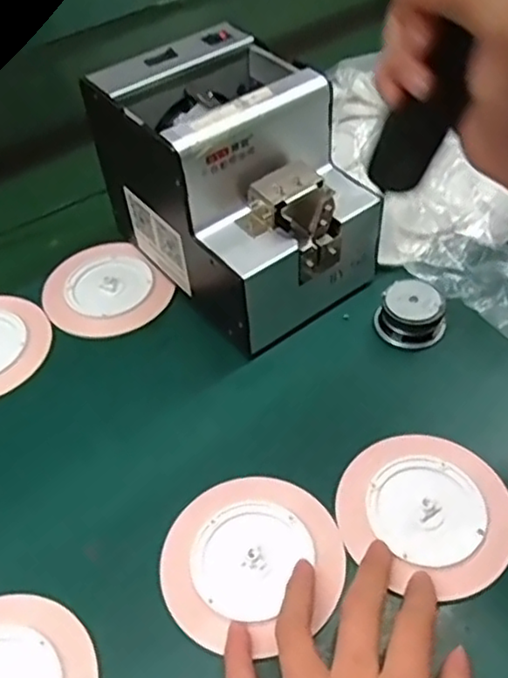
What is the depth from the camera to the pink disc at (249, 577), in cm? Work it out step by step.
Opposite edges: (158, 568), (346, 568)
Physical span across the line of sight ≈ 10.6 cm
Span in the image = 346 − 158 = 188 px
Focal length ≈ 670 px
Distance = focal length × physical span ÷ span in the image = 670 × 10.6 ÷ 188 = 37.8 cm
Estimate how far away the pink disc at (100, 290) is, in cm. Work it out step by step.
Opposite edges: (42, 290), (175, 289)
Physical span across the line of sight ≈ 10.5 cm
Span in the image = √((175 − 42)² + (290 − 289)²) = 133 px
Distance = focal length × physical span ÷ span in the image = 670 × 10.5 ÷ 133 = 52.9 cm
